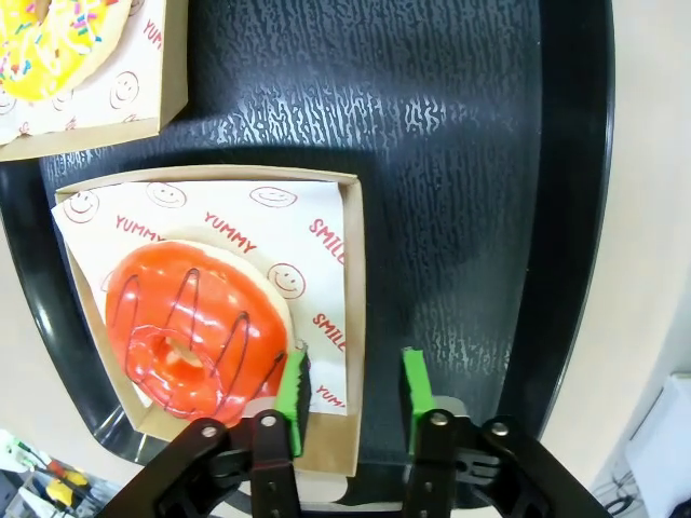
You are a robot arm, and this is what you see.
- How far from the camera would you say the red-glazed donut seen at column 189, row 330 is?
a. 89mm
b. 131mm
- b
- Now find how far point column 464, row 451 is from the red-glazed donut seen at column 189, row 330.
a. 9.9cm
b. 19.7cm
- a
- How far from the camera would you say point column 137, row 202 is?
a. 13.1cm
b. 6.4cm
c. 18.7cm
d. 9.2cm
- a
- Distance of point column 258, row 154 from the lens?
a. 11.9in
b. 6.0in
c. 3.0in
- b
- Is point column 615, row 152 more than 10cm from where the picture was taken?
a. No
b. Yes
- b
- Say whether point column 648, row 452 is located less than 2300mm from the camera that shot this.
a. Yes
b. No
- a
